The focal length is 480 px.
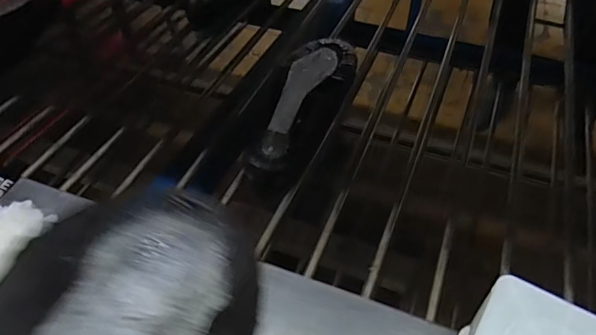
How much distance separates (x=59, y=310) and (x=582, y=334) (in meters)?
0.31

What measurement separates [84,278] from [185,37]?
731 millimetres

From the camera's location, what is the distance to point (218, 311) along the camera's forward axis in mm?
181

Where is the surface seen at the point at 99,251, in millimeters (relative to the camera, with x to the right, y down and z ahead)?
(-76, 32, 183)

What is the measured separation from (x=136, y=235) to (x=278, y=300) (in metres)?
0.26

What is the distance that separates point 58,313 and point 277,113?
47.7cm

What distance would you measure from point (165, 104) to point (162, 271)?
26.65 inches

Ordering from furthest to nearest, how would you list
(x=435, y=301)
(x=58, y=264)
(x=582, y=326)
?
(x=435, y=301), (x=582, y=326), (x=58, y=264)

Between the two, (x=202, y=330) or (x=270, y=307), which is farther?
(x=270, y=307)

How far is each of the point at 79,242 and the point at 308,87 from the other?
1.584 feet

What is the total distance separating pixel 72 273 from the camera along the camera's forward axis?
167 mm

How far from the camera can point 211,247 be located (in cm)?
21.4

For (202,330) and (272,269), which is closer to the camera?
(202,330)

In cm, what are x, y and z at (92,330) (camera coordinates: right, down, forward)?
(-6.5, 5.2, 15.1)

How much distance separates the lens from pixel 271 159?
0.57 metres

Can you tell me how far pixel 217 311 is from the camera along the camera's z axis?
18.1cm

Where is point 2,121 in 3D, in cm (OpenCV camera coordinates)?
(-43.9, -6.9, 71.5)

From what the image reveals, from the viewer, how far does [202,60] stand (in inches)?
33.35

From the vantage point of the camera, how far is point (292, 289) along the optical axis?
1.456 feet

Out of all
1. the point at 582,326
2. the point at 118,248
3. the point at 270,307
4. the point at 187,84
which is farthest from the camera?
the point at 187,84

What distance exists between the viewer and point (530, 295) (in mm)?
325

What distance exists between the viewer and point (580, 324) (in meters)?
0.31

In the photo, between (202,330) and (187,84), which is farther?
(187,84)
